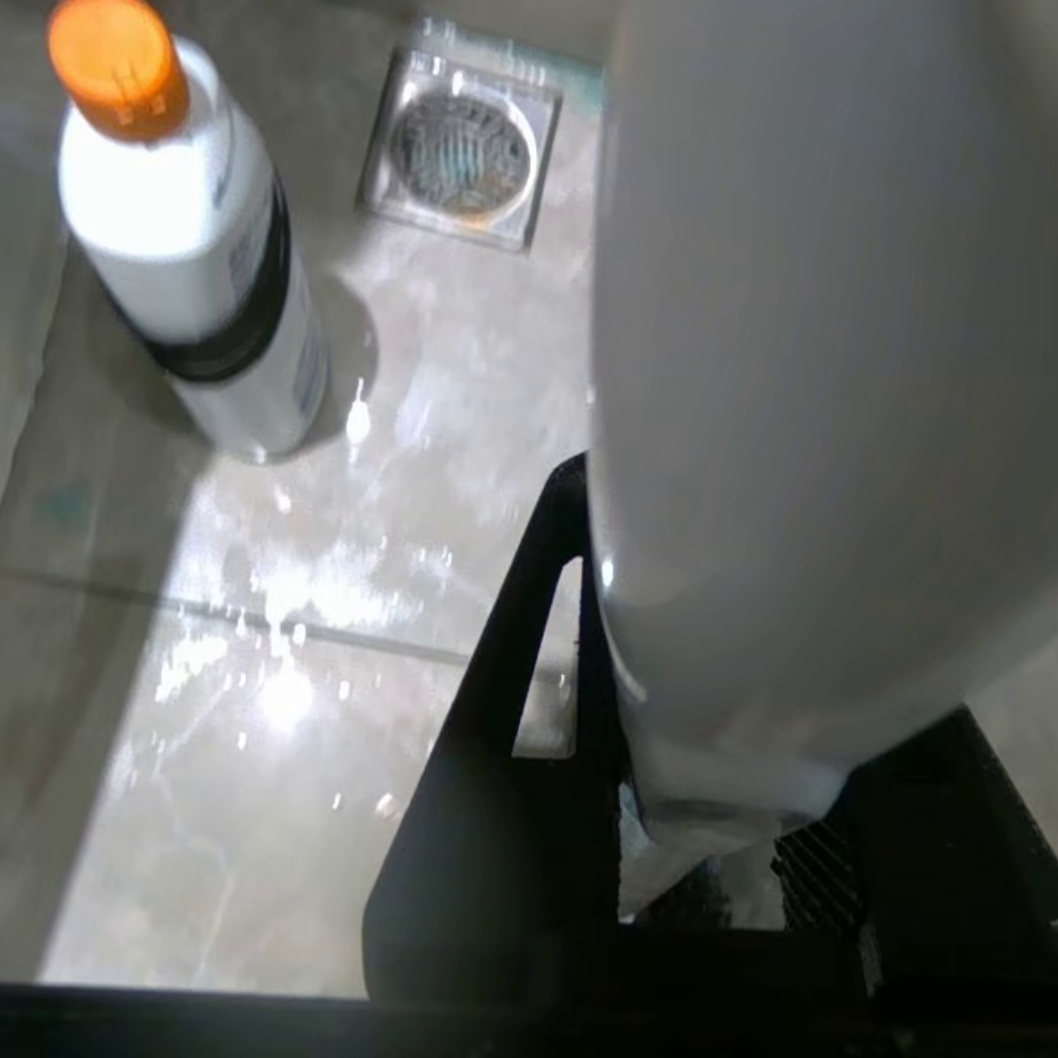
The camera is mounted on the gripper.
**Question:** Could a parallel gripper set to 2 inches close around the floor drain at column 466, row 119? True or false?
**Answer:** false

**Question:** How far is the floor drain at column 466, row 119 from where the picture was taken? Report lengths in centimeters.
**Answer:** 55.0 centimeters

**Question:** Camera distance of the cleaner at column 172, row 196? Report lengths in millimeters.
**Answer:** 273 millimeters

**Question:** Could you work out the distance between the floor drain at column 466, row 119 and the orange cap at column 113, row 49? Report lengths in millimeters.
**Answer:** 336 millimeters

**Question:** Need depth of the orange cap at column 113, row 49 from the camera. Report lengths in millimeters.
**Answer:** 238 millimeters

